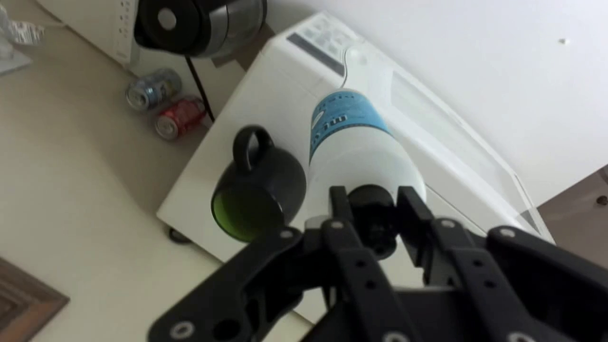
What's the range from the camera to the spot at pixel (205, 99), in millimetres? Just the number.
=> 802
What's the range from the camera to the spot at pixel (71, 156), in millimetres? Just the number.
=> 600
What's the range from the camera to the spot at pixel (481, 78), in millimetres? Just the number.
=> 650
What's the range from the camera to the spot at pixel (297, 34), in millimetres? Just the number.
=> 453
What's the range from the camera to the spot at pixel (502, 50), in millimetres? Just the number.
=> 616
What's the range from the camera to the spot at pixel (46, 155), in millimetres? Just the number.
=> 576
